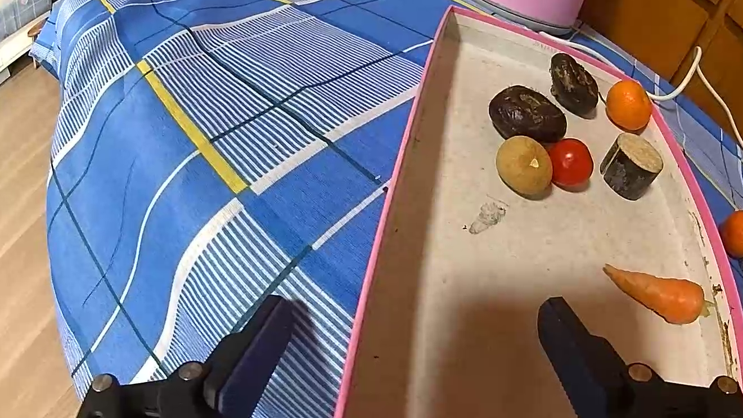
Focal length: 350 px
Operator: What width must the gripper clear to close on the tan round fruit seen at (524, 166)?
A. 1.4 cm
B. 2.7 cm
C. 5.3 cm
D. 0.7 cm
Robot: B
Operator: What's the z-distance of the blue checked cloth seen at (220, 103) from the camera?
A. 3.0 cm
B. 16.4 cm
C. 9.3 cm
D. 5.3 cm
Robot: B
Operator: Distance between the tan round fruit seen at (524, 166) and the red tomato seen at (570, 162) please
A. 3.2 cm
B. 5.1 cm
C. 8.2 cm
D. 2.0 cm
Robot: A
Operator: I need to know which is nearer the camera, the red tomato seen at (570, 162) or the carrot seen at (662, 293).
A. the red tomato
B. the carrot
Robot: B
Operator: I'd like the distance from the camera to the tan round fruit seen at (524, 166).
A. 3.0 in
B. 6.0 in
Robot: B
